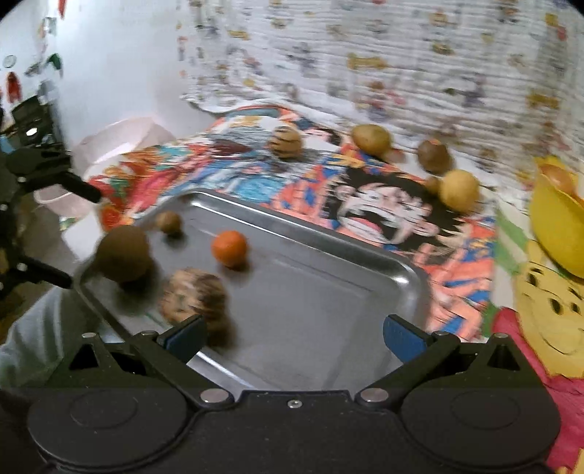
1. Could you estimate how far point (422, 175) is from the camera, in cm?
Looks like 39.2 centimetres.
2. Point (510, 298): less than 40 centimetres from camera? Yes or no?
Yes
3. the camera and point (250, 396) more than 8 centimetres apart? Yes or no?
No
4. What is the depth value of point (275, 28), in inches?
About 16.5 inches from the camera.
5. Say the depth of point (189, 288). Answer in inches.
Around 6.8 inches.
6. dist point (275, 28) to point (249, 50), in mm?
Looks like 91 millimetres.
